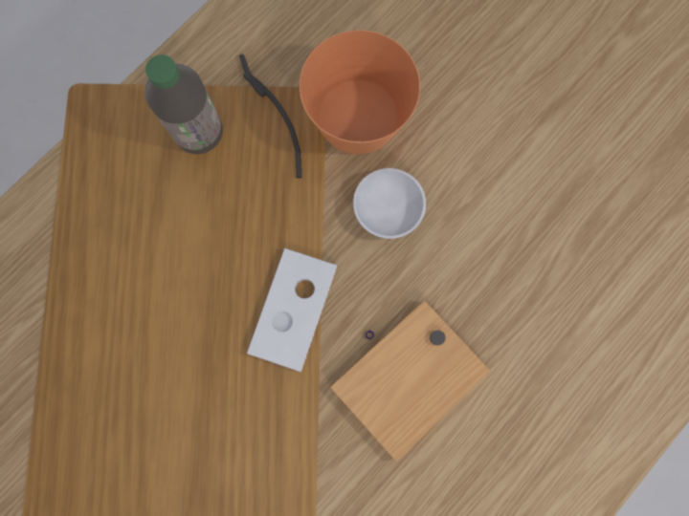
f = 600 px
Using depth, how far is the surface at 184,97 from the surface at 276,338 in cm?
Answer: 27.8 cm
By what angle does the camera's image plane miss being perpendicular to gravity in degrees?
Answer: 11 degrees
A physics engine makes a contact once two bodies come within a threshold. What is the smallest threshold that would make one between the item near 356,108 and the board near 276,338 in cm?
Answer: 13.3 cm
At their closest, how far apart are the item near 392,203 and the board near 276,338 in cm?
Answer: 5.3 cm
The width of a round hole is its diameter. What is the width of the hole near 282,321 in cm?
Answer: 2.4 cm
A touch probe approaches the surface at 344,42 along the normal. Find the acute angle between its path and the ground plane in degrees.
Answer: 12 degrees
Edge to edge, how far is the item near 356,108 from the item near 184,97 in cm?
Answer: 10.0 cm
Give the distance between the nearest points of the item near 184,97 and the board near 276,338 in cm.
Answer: 15.5 cm
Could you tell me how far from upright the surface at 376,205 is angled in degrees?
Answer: 90 degrees
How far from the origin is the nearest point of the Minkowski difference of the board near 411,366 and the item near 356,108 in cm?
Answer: 18.5 cm
